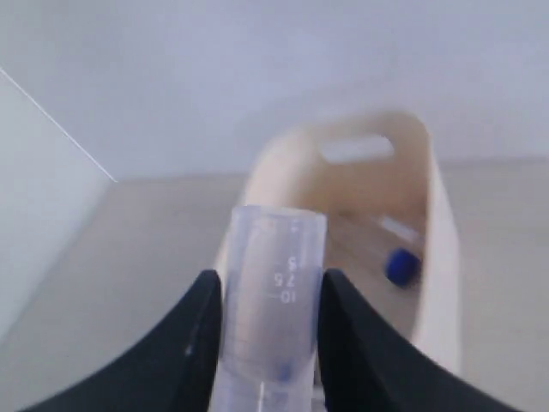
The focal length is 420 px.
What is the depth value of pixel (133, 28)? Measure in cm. The depth is 51.3 cm.
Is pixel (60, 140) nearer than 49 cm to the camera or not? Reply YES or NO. NO.
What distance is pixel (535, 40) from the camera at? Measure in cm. I'd estimate 37.0 cm.
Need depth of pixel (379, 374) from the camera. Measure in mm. Depth: 68 mm.
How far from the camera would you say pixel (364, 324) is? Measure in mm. Maybe 85 mm.
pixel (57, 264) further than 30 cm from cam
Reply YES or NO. YES.
